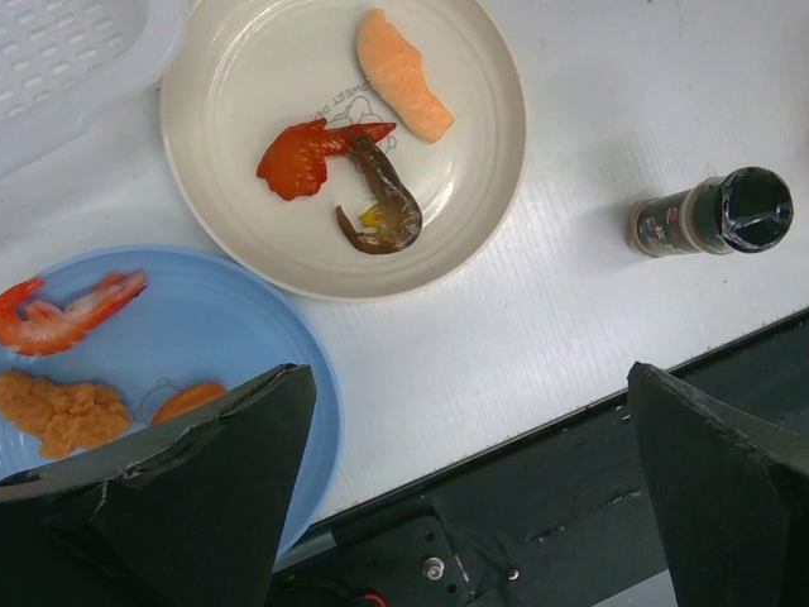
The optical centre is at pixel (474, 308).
Where in 3D space is the black-lidded jar, relative to the camera? Use the camera axes x right, y down, z forward and give the answer in cm.

(11.9, -4.4, 25.6)

